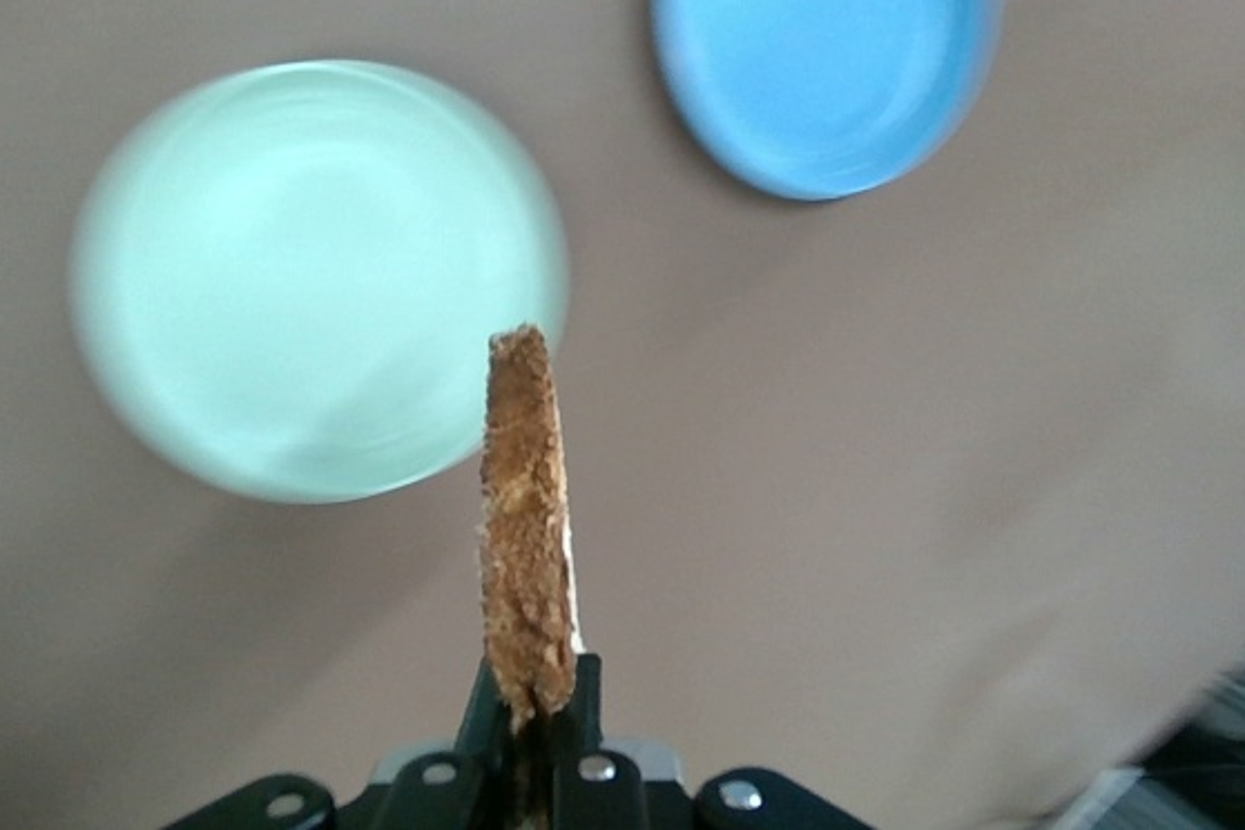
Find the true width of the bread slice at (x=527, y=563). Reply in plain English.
The true width of the bread slice at (x=527, y=563) is 1.5 centimetres.

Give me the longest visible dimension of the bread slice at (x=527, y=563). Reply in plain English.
In real life, the bread slice at (x=527, y=563) is about 7.2 centimetres long.

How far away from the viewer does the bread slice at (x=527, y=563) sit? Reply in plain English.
The bread slice at (x=527, y=563) appears at a camera distance of 14.4 centimetres.

